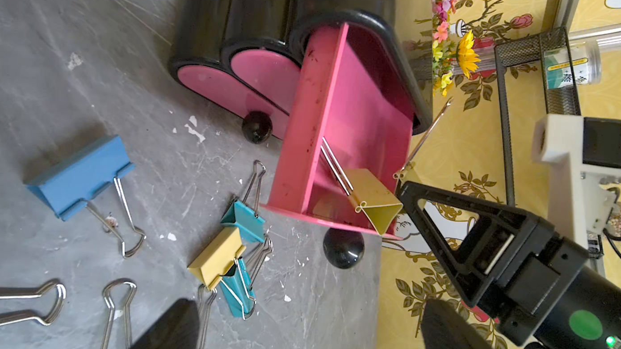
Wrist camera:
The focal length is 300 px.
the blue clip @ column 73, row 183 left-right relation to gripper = left
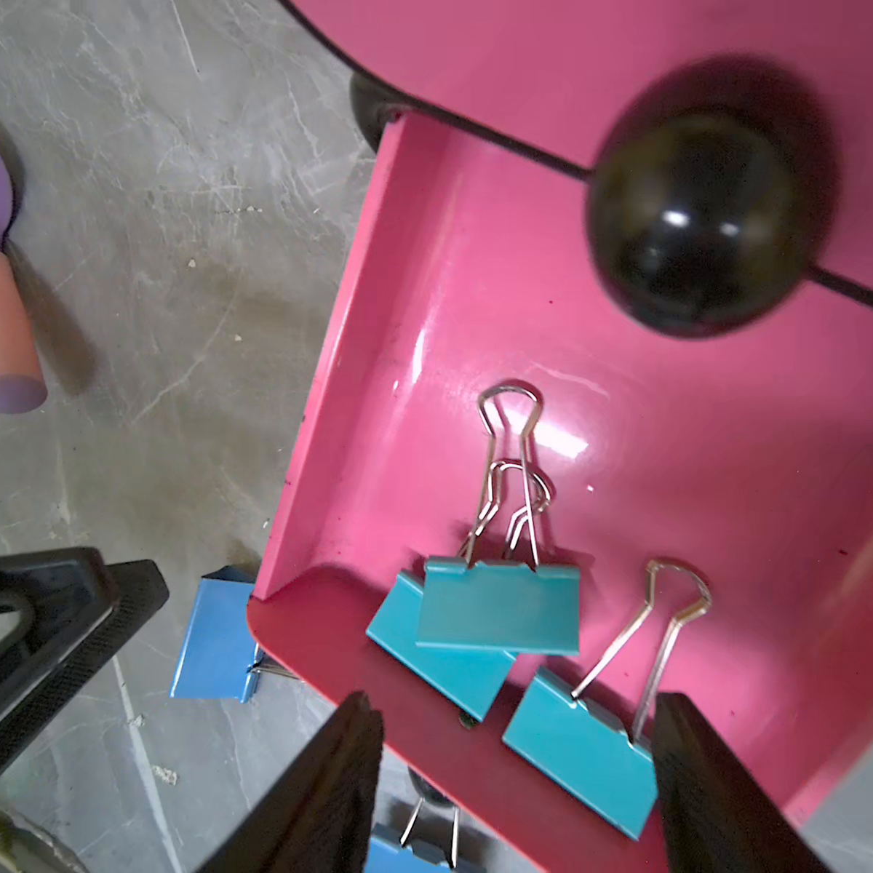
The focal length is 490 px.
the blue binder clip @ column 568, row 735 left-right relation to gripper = right
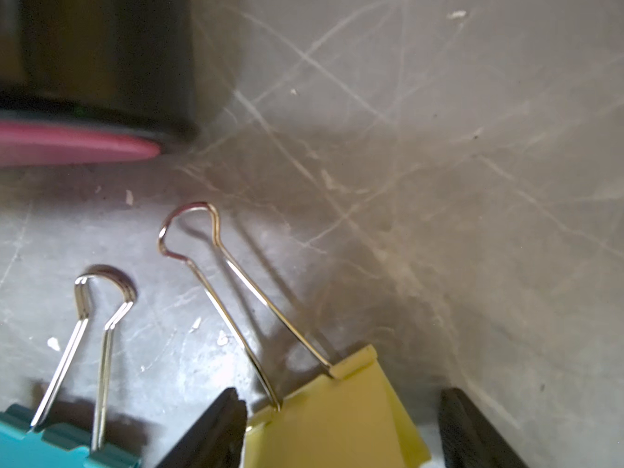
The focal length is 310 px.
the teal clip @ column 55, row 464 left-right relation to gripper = left
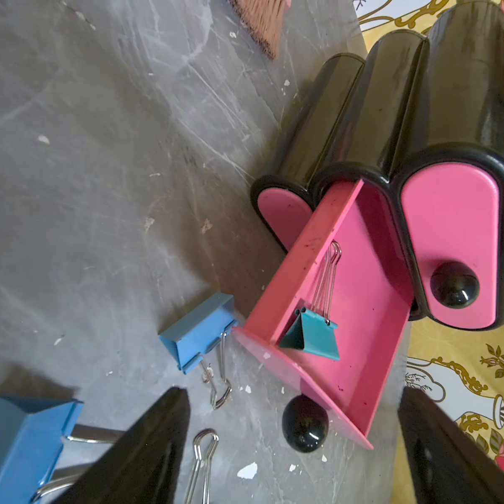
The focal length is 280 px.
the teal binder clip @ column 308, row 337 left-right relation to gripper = right
